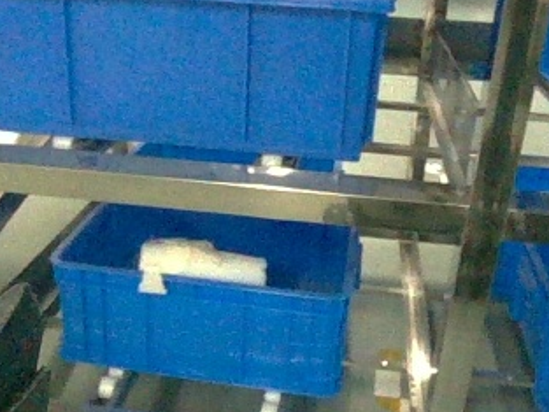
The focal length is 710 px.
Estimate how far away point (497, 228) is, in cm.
68.0
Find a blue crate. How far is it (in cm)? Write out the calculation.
Pixel: (274, 337)
Opposite edges: (59, 285), (345, 313)
Size in pixels = √((345 − 59)² + (313 − 285)²) = 287 px
Actual size ≈ 40.0 cm
Distance = focal length × actual size / size in pixels = 710 × 40.0 / 287 = 99.0 cm
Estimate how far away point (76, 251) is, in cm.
104.5
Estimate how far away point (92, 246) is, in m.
1.093
